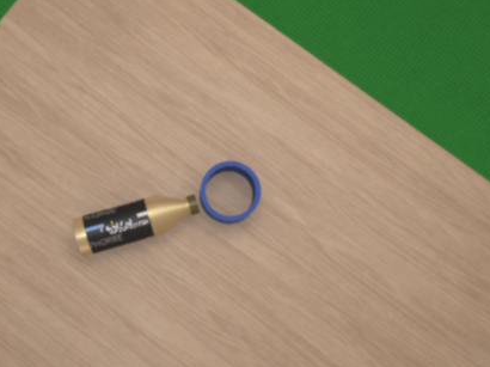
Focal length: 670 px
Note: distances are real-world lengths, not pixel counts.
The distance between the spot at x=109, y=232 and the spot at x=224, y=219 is 17.2 centimetres.
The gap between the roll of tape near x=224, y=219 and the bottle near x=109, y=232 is 0.7 centimetres.
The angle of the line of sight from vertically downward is 10°.
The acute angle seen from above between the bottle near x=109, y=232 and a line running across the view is 17°.
